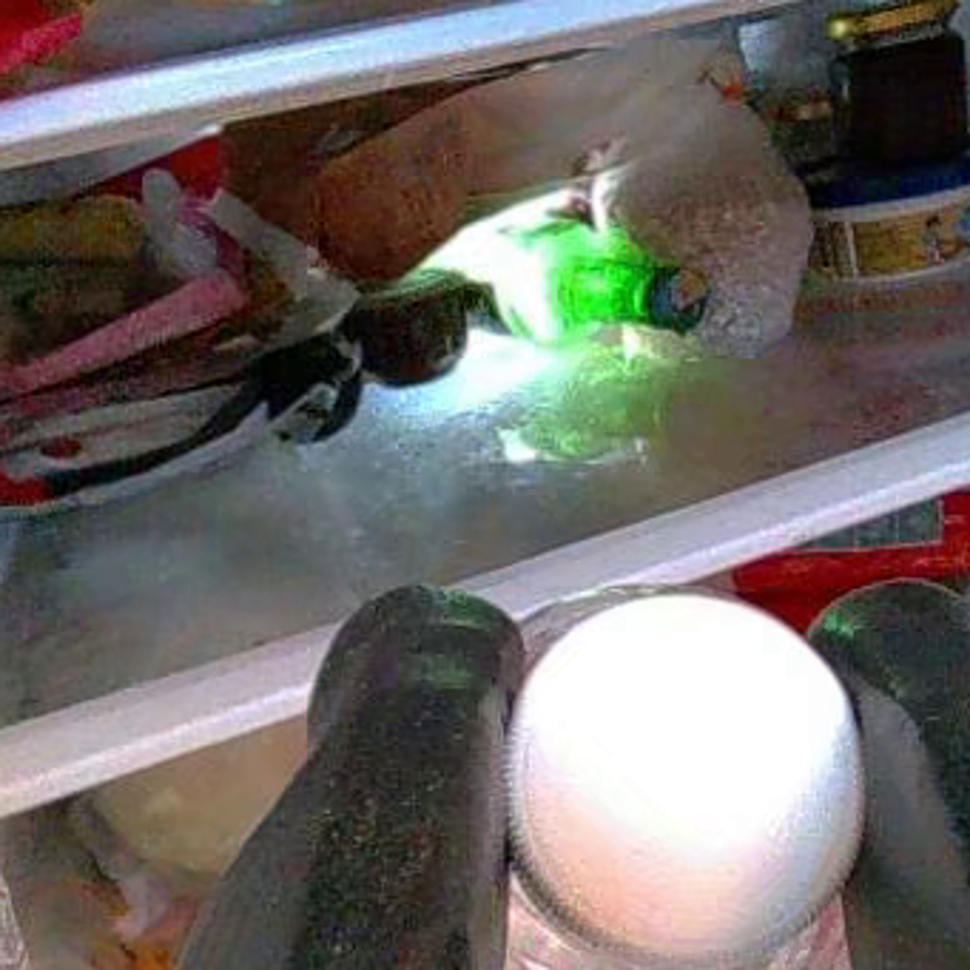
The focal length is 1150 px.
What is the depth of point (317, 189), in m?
0.479
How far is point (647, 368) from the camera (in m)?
0.525
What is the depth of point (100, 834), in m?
0.437
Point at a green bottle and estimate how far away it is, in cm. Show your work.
Position in the image: (564, 280)
Edge pixels: (579, 224), (590, 331)
Size in the image = sqrt((590 - 579)^2 + (331 - 224)^2) = 108 px
Real size ≈ 5.3 cm
Depth = focal length * real size / size in the image = 1150 * 5.3 / 108 = 56.4 cm
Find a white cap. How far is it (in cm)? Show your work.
Position in the image: (684, 735)
Edge pixels: (686, 595), (686, 968)
Size in the image = 968 - 595 = 373 px
Real size ≈ 2.8 cm
Depth = focal length * real size / size in the image = 1150 * 2.8 / 373 = 8.6 cm
